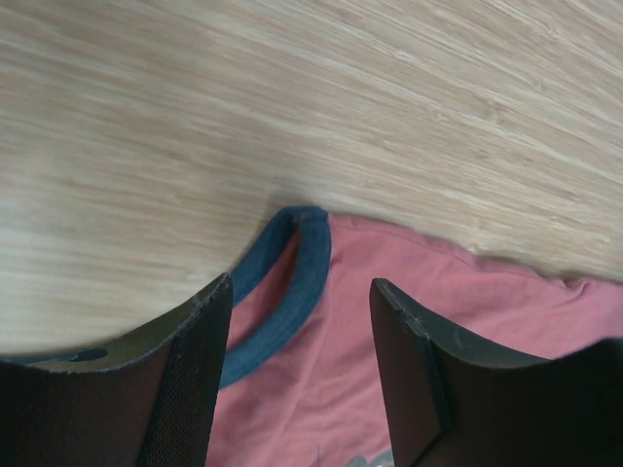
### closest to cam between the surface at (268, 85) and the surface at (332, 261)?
the surface at (268, 85)

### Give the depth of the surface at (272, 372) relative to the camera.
approximately 8.0 in

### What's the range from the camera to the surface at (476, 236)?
approximately 9.4 in

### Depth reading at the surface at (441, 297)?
approximately 9.3 in

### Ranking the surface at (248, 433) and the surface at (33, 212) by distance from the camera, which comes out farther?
the surface at (248, 433)

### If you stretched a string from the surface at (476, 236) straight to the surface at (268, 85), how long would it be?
approximately 6.1 in

